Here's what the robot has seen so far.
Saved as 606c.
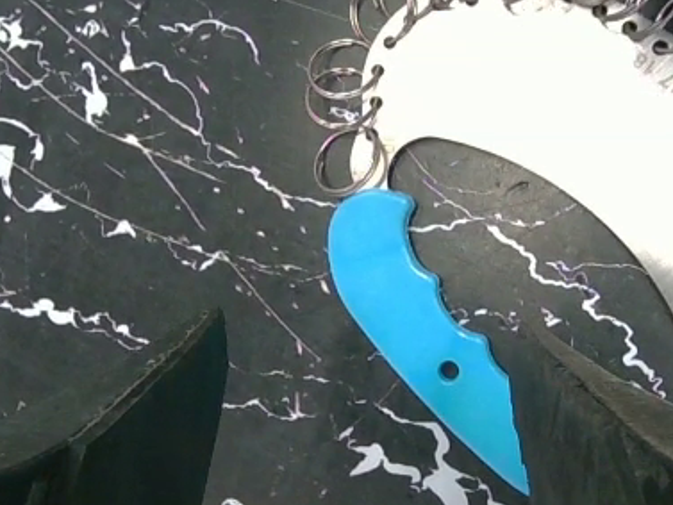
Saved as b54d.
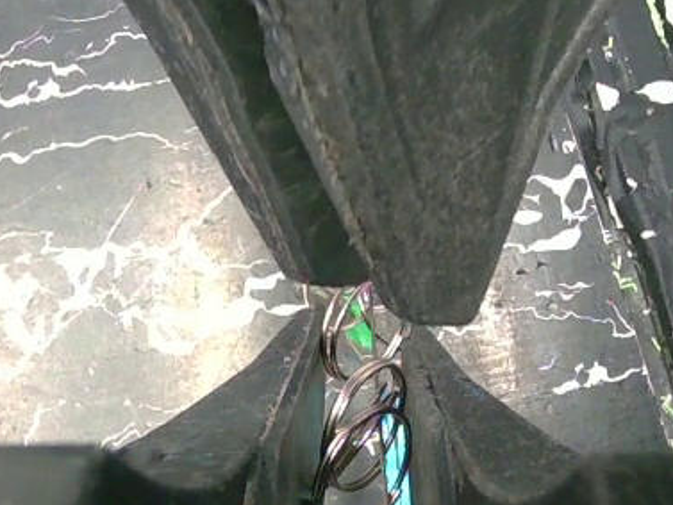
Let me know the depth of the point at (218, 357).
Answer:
31.2 centimetres
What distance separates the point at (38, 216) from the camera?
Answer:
32.6 centimetres
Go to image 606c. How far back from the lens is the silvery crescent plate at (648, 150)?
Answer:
18.9 centimetres
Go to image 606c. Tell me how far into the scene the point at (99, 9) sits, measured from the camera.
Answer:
25.0 centimetres
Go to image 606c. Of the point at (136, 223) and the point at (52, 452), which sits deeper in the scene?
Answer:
The point at (136, 223)
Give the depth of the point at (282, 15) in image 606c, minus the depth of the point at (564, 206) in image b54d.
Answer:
-10.2 centimetres
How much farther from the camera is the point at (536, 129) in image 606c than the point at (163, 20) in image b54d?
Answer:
12.4 centimetres
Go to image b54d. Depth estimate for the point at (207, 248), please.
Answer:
32.3 centimetres
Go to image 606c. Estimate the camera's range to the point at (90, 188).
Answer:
25.1 centimetres
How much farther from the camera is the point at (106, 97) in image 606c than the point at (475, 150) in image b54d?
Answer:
17.6 centimetres
